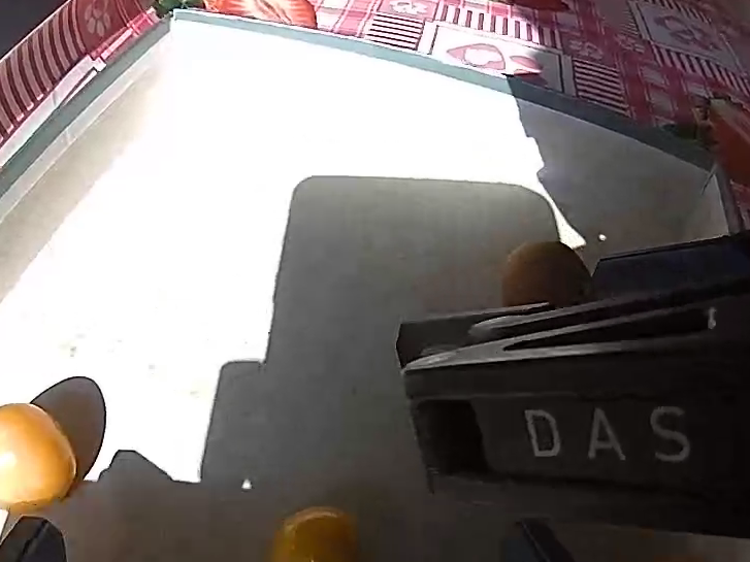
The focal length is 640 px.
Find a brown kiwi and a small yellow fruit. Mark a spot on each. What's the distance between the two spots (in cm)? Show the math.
Brown kiwi: pixel (546, 272), depth ≈ 15.7 cm
Small yellow fruit: pixel (315, 556), depth ≈ 11.9 cm
Gap in the image plane ≈ 8.8 cm
Depth gap = 15.7 − 11.9 = 3.8 cm
Straight-line distance = √(gap in the image plane² + depth gap²) = √(8.8² + 3.8²) = 9.6 cm
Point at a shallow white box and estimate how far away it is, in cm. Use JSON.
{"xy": [28, 286], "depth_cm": 17.4}
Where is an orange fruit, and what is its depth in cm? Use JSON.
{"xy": [23, 454], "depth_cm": 12.6}
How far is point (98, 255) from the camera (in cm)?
18.1
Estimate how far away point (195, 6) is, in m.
0.265
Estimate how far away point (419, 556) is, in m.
0.132
